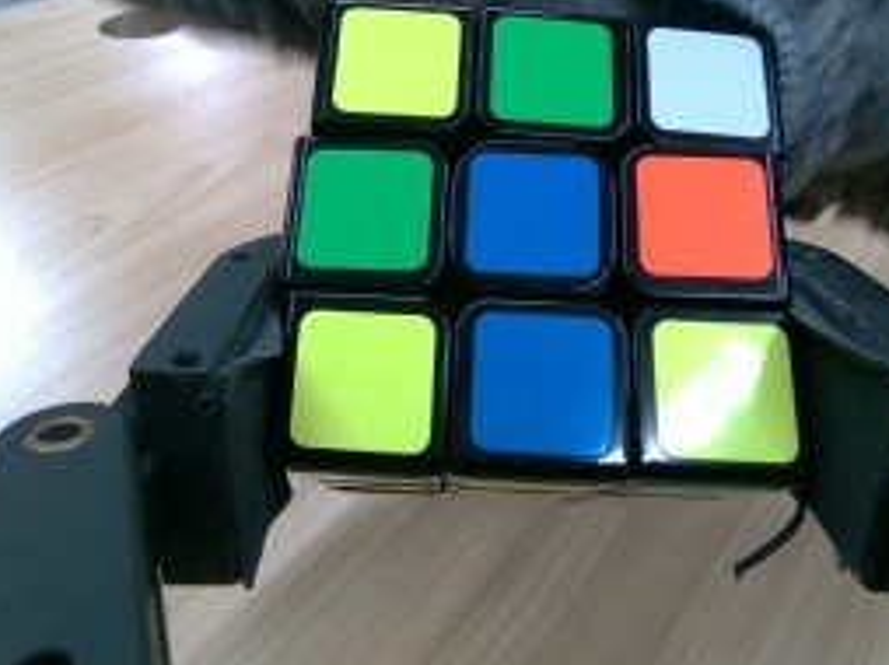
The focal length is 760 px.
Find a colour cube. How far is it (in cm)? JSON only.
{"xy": [533, 281], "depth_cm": 8.6}
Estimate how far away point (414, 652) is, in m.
0.157
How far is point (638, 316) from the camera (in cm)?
8.5
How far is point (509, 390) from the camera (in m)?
0.082
